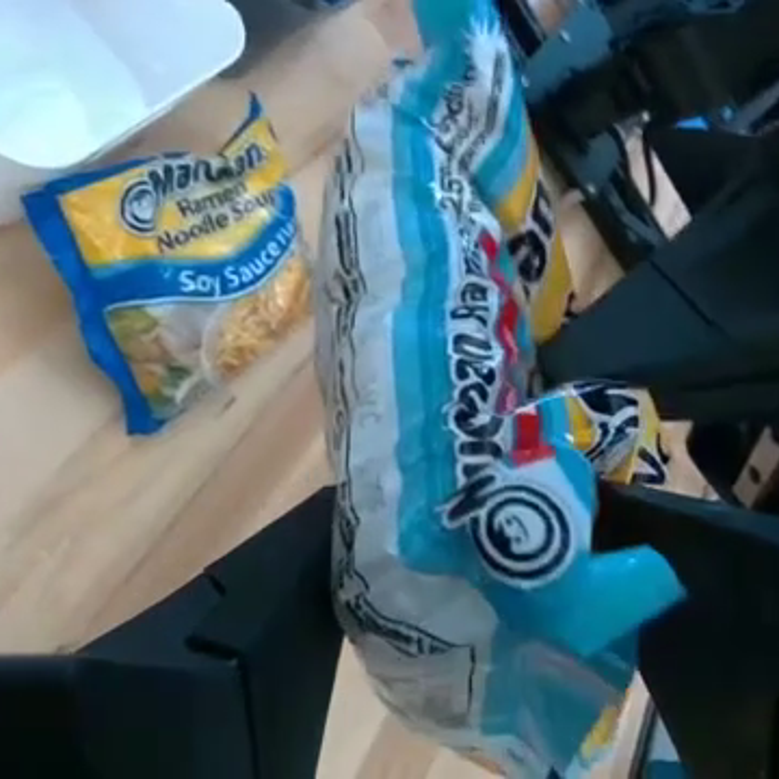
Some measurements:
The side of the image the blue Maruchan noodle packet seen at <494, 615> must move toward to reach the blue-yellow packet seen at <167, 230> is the left.
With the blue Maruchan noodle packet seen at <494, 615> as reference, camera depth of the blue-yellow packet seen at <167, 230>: farther.
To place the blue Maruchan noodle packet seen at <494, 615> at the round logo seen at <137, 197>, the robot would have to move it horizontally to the left in the image.
